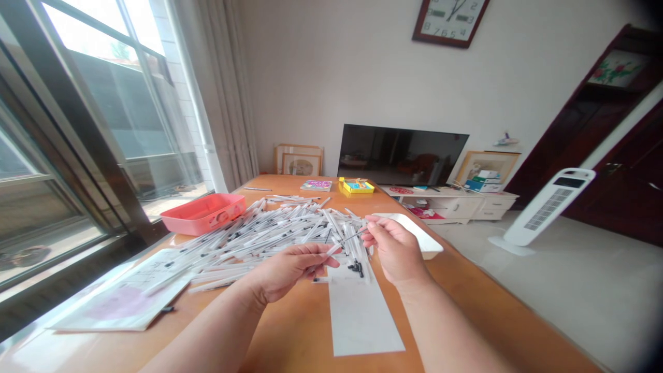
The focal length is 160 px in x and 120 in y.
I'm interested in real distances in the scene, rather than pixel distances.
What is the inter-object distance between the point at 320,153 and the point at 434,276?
1647 mm

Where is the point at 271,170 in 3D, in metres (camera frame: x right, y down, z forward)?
(-0.675, -0.306, 1.817)

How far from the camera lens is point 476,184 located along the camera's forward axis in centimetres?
214.7

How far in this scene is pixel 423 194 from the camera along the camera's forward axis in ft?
5.972

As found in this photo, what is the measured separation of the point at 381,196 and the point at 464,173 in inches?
78.14

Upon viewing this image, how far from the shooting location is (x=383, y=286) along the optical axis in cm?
33.4

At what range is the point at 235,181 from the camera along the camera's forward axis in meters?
1.191

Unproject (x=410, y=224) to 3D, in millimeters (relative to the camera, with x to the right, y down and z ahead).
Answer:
(238, 137, 510)

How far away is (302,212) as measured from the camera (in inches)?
24.15

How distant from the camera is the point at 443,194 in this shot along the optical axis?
1913 millimetres

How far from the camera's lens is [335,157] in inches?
66.04

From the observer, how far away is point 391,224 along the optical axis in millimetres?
294

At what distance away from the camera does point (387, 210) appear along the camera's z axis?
71.9cm

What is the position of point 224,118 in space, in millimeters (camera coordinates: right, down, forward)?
(-641, -576, 979)

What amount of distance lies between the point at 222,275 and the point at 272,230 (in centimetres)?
15.8
